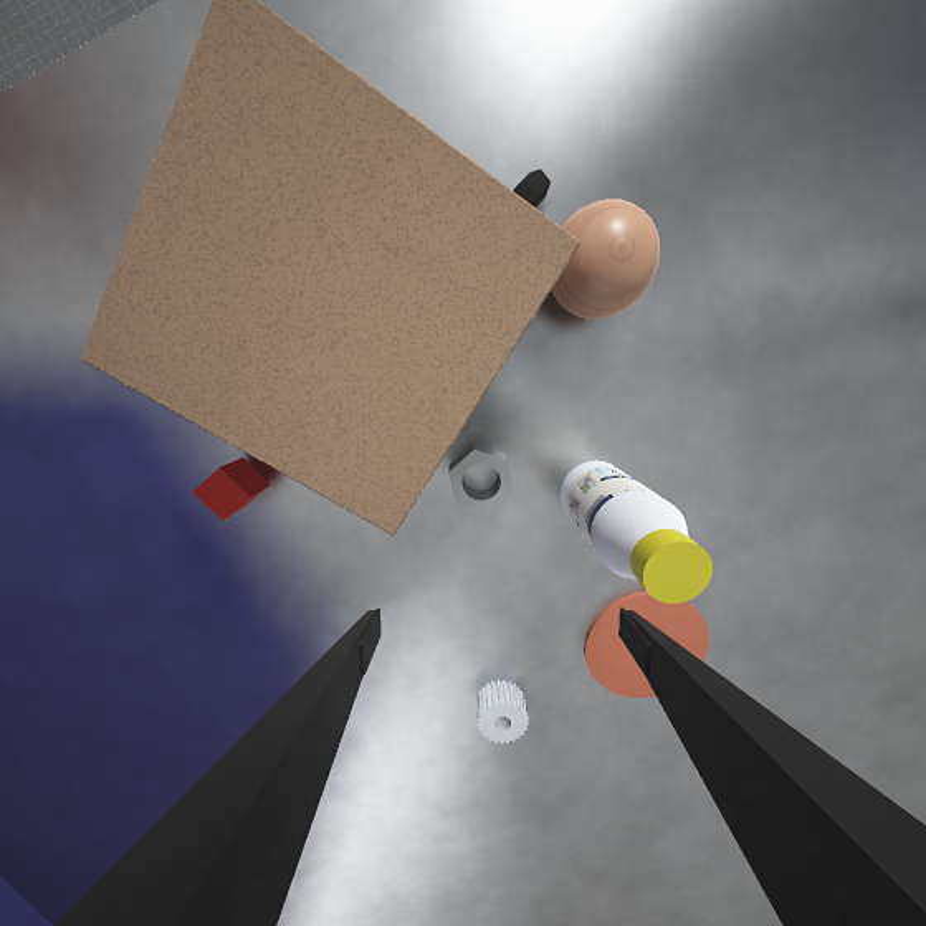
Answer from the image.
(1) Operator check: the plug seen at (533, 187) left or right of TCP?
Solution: right
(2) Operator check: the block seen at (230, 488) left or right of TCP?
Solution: left
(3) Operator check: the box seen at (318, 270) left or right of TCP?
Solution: left
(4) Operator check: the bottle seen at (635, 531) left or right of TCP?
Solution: right
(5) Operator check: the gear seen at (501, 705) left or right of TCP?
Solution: right
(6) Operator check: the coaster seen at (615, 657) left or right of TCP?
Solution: right
